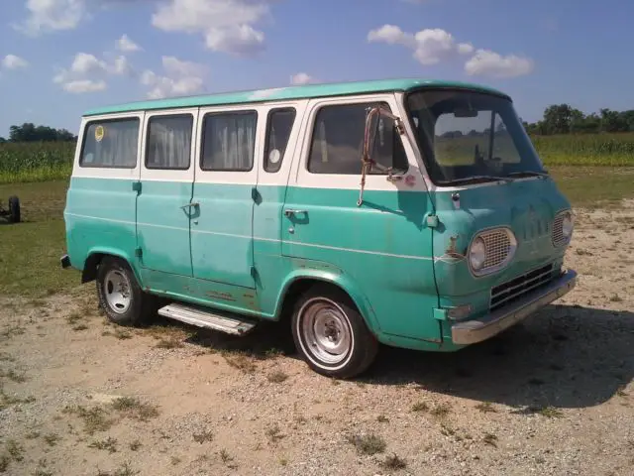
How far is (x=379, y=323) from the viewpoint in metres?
4.52

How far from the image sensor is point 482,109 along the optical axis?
5152mm

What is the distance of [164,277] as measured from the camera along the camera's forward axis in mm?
6074

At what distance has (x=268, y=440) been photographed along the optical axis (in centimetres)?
407

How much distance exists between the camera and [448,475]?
3.54 metres

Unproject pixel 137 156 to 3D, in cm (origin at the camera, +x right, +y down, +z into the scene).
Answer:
(-192, -87, 629)

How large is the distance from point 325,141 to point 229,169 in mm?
1094

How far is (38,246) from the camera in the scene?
39.9 feet

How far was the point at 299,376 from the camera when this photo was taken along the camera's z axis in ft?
16.8

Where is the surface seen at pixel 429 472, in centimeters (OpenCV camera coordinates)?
(68, 143, 358)

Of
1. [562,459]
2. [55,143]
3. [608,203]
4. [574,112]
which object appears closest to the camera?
[562,459]

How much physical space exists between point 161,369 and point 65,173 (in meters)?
29.4

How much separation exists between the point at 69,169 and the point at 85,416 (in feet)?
102

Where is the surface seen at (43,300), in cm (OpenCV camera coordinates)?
(-374, 86, 802)

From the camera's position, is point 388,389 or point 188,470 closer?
point 188,470

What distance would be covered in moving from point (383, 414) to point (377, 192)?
5.37 ft

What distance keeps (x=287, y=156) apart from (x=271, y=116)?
421 millimetres

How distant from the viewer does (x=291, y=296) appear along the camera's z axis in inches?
206

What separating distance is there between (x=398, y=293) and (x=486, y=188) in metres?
1.03

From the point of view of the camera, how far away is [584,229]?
11.5 meters

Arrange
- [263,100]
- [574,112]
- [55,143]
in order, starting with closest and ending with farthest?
[263,100]
[55,143]
[574,112]

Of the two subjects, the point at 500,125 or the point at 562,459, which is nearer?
the point at 562,459

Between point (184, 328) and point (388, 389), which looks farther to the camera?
point (184, 328)
